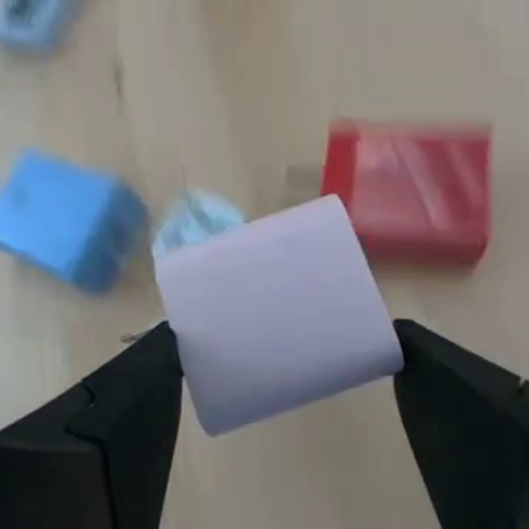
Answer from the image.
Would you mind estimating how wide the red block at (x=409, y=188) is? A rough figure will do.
About 5 cm
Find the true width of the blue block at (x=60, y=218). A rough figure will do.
About 6 cm
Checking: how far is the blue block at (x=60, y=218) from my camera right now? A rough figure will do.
About 19 cm
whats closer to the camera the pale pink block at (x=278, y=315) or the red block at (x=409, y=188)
The pale pink block
